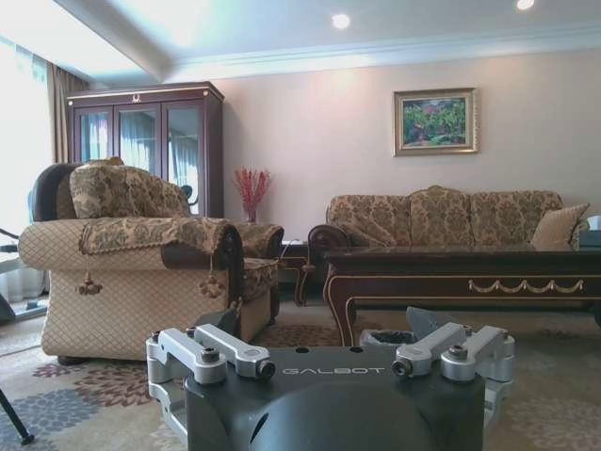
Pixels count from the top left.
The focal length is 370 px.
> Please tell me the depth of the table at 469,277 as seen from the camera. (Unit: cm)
Looks like 158.0 centimetres.
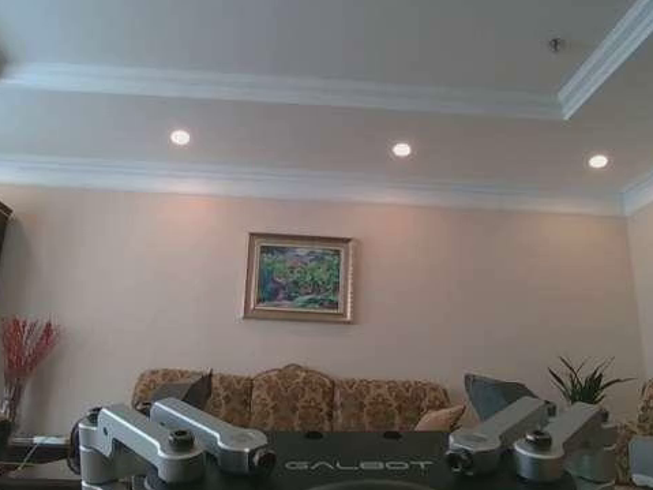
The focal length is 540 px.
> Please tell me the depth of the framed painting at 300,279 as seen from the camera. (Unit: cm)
Looks like 391.6 centimetres.
